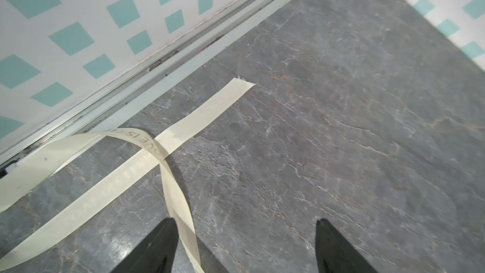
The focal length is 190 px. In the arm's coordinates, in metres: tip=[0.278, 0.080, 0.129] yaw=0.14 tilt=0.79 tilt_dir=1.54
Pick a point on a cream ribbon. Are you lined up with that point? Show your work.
Cream ribbon: at (47, 160)
Spot straight below the gripper: (225, 207)
Offset right in the picture ≈ -0.188 m
Offset up in the picture ≈ 0.047 m
Picture right, in the arm's axes = (cos(yaw), sin(yaw)) = (cos(0.14), sin(0.14)) = (0.990, 0.140)
Picture up, in the arm's axes = (-sin(yaw), cos(yaw)) = (-0.140, 0.990)
Move = offset right × picture right + offset up × picture up = -0.188 × (0.990, 0.140) + 0.047 × (-0.140, 0.990) = (-0.193, 0.020) m
New position = tip + move = (0.278, 0.080) + (-0.193, 0.020) = (0.085, 0.100) m
Distance to move = √((-0.193)² + 0.020²) = 0.194 m
Lined up (within 0.02 m)? 0.194 ≥ 0.02, so no
